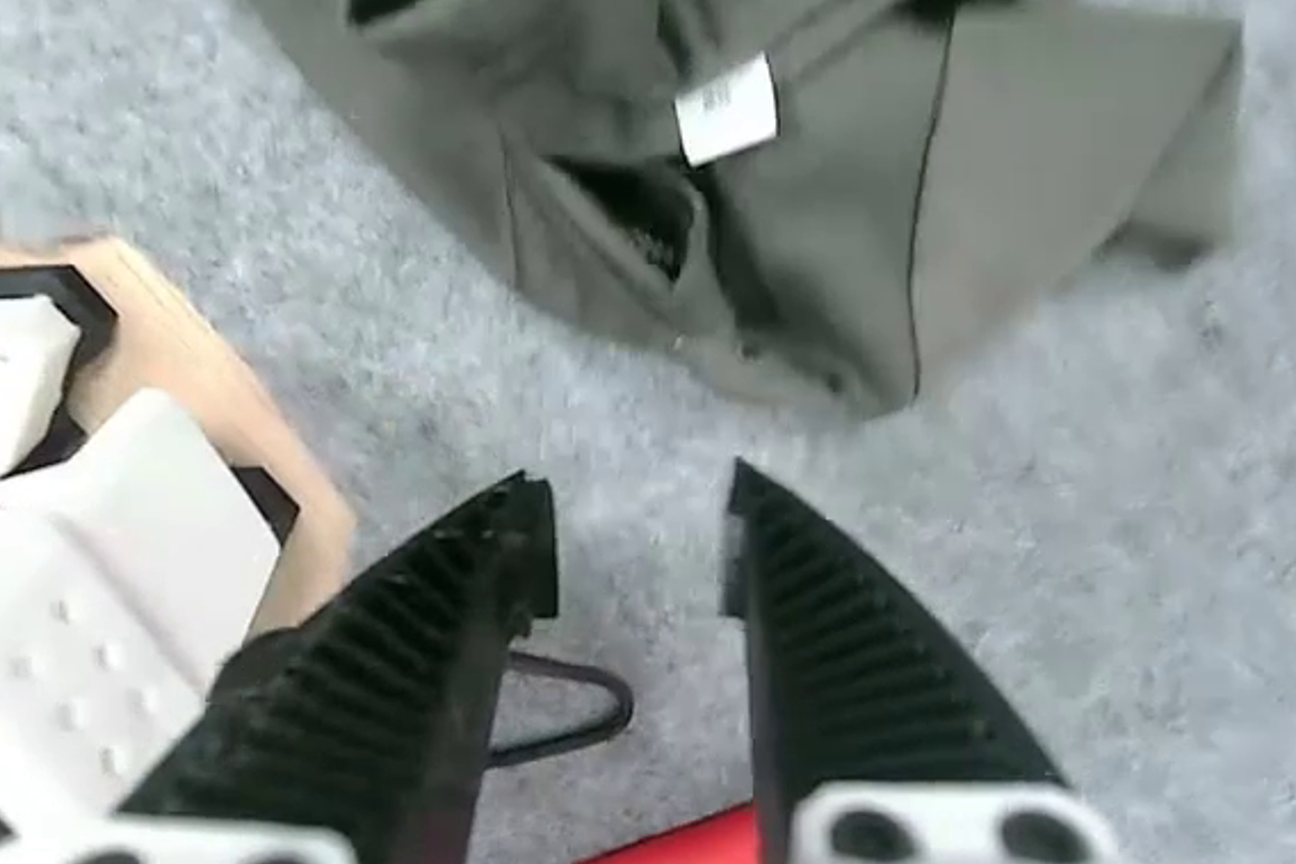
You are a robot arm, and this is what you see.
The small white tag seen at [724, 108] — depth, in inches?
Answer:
7.4 inches.
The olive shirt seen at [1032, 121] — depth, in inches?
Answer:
7.5 inches.
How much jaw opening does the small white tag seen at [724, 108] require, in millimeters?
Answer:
18 millimeters.
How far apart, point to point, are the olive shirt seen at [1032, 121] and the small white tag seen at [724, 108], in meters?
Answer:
0.057 meters.
